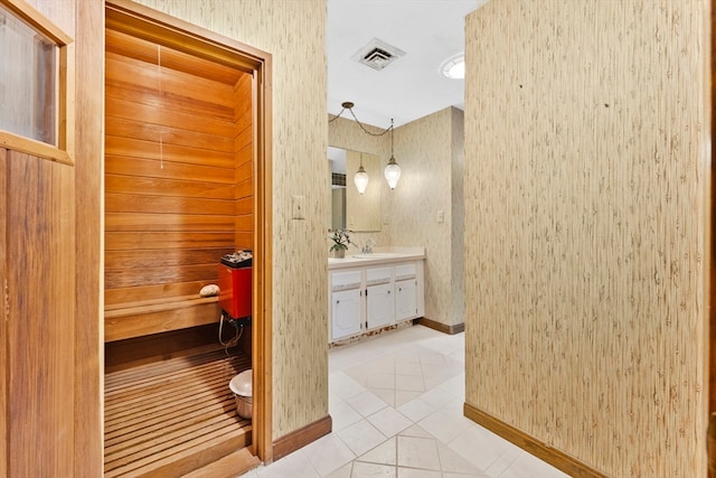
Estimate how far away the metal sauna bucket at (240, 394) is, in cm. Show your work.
Edge pixels: (244, 370), (243, 418)
Real size ≈ 27.4 cm
Size in the image = √((244 - 243)² + (418 - 370)²) = 48 px
Focal length ≈ 320 px
Distance from the camera = focal length · real size / size in the image = 320 · 27.4 / 48 = 182.7 cm
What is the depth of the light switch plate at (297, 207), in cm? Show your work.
Edge pixels: (298, 195), (298, 220)
Real size ≈ 13.0 cm
Size in the image = 220 - 195 = 25 px
Distance from the camera = focal length · real size / size in the image = 320 · 13.0 / 25 = 166.4 cm
